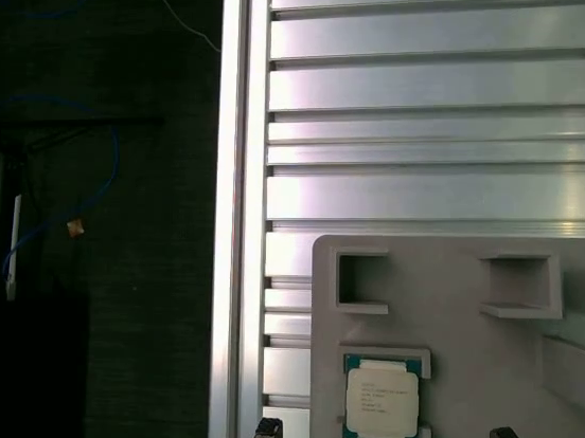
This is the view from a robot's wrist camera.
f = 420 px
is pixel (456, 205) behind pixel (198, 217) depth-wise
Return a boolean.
False
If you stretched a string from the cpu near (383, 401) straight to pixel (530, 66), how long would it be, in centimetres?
25.0 cm
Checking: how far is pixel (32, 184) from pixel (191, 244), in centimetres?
53.8 cm
